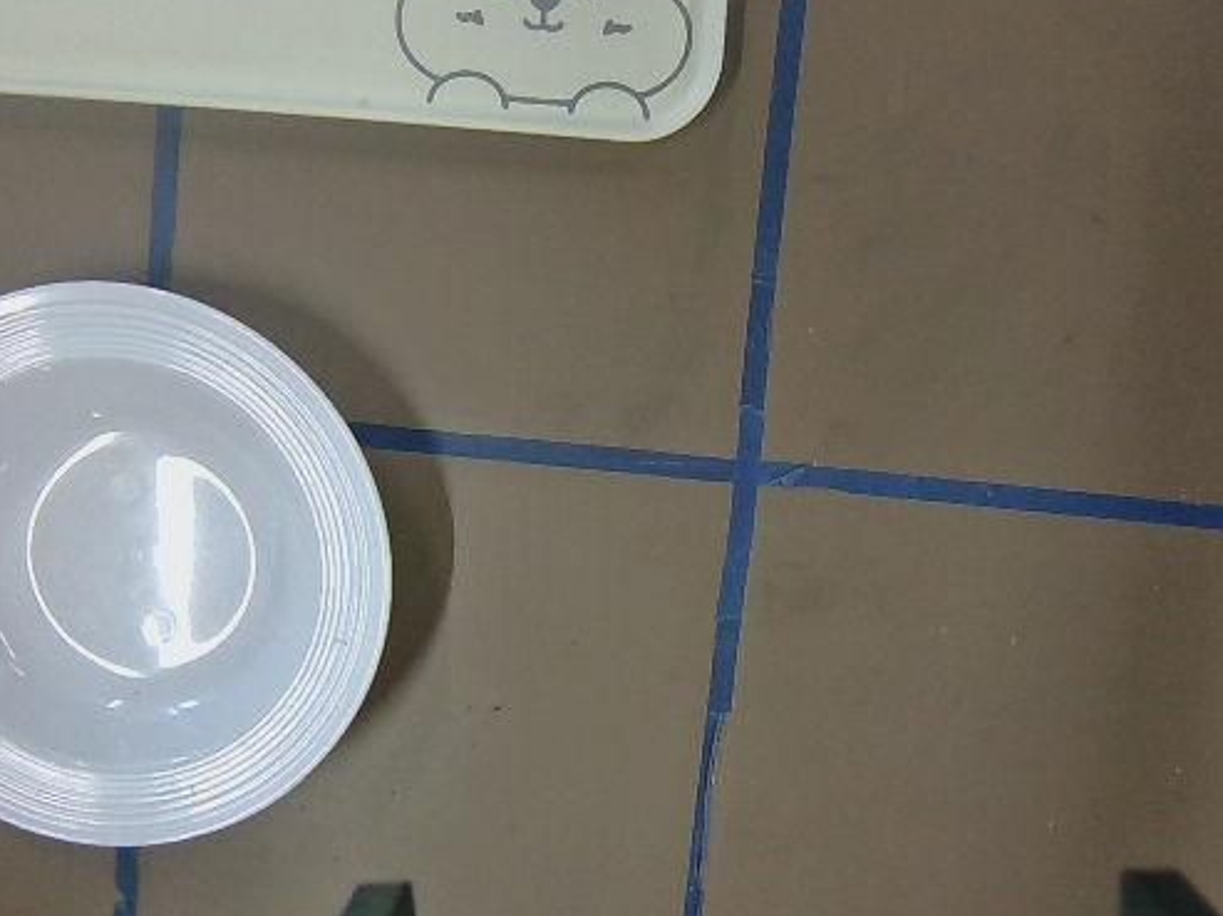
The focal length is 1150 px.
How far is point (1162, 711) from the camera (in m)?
0.483
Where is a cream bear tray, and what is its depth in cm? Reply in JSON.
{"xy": [556, 13], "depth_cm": 45.3}
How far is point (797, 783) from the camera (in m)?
0.488
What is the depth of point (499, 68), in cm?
45.6
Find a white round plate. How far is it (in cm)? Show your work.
Location: (132, 534)
Edges: (132, 286), (132, 845)
Size in pixels = 845 - 286 = 559 px
Physical size ≈ 22.2 cm
Distance from the camera = focal length × physical size / size in pixels = 1150 × 22.2 / 559 = 45.7 cm
